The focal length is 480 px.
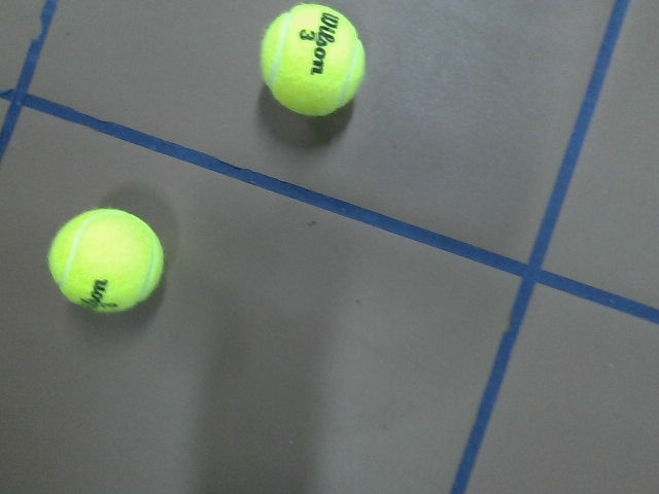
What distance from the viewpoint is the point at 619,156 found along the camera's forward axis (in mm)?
339

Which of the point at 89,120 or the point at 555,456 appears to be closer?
the point at 555,456

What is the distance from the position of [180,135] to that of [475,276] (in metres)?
0.24

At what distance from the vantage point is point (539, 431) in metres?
0.34

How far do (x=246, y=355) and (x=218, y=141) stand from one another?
0.16 m

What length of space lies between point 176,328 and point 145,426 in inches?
2.98

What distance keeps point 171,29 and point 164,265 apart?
0.18 meters

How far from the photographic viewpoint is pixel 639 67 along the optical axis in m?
0.34

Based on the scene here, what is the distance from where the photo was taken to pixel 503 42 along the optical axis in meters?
0.34

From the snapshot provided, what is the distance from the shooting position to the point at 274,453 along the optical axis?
1.134 feet

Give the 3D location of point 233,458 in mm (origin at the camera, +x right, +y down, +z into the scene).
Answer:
(-71, 155, 347)

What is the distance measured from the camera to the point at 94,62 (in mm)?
359

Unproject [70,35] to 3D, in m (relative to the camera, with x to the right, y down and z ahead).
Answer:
(-0.198, -0.160, 0.360)

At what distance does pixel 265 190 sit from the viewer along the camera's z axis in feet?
1.15

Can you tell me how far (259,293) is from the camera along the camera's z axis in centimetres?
34.9

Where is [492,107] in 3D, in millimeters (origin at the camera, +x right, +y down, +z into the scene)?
(117, -100, 343)

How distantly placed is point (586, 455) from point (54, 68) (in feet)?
1.58

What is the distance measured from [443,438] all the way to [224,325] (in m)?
0.18

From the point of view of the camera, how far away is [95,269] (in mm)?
290
